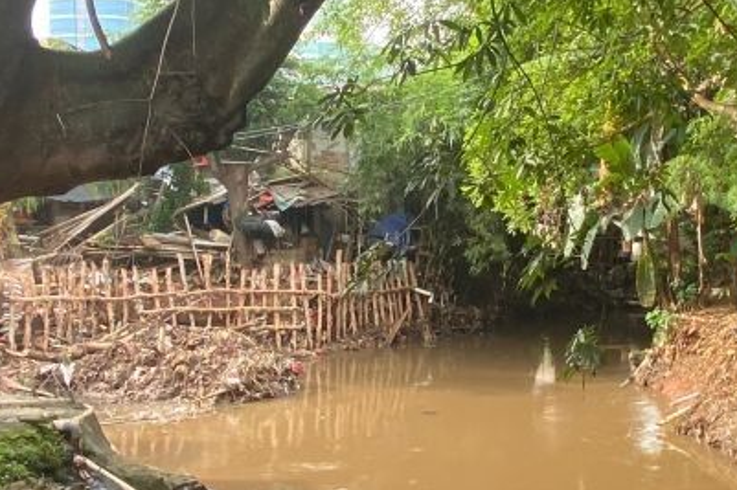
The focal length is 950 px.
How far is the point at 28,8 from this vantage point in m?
3.09

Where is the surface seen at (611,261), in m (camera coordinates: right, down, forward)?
(6.02, 0.41, 23.11)

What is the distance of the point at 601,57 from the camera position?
271 inches

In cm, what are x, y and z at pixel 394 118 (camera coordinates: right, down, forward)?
(57, -269, 2035)

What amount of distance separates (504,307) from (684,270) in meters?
6.65

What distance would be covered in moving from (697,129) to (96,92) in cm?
751

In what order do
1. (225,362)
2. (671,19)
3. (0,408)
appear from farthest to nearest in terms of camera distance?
(225,362) > (0,408) > (671,19)

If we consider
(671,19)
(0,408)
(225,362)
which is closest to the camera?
(671,19)

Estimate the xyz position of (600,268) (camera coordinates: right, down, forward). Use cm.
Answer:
(580, 60, 2334)

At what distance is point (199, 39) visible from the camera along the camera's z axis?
324 cm

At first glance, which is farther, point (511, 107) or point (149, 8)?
point (149, 8)

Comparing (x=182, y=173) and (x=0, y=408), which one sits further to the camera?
(x=182, y=173)

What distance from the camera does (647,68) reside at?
18.0 feet

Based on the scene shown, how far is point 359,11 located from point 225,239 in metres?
8.33

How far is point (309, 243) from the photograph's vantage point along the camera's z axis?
22674 mm

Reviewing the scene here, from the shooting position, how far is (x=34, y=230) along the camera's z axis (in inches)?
898

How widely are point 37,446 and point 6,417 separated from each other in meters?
1.20

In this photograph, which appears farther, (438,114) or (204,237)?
(204,237)

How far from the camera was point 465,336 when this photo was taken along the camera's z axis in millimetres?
21897

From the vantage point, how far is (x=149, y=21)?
3.31m

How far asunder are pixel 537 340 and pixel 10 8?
19078mm

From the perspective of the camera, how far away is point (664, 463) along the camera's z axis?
10.8m

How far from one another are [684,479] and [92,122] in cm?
875
